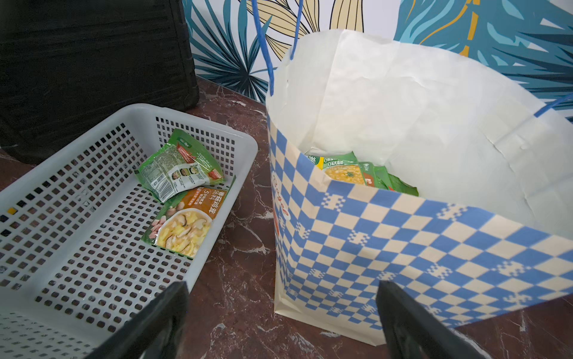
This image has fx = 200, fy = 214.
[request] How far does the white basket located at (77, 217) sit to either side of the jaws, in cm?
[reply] 32.0 cm to the left
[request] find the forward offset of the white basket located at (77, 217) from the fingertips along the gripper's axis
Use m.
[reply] 0.189 m
